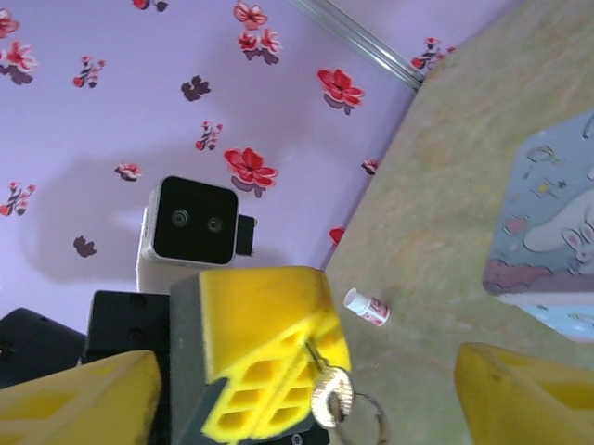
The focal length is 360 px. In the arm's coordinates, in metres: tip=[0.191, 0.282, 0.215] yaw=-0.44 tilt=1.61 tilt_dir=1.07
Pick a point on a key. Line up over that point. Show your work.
Key: pixel (327, 397)
Spot straight below the gripper: (326, 375)
Error right in the picture: about -0.004 m
Error up in the picture: about -0.004 m
Picture right, in the arm's axes = (cos(yaw), sin(yaw)) = (cos(-0.44), sin(-0.44)) = (0.905, -0.426)
Picture up, in the arm's axes = (-sin(yaw), cos(yaw)) = (0.426, 0.905)
Move = error right * picture right + error up * picture up = -0.004 * (0.905, -0.426) + (-0.004) * (0.426, 0.905) = (-0.005, -0.002) m
Target = tip + move = (0.191, 0.282) + (-0.005, -0.002) = (0.186, 0.280) m
Distance to move = sqrt((-0.005)^2 + (-0.002)^2) = 0.005 m
Lined up before moving (within 0.02 m)? 0.005 < 0.02, so yes
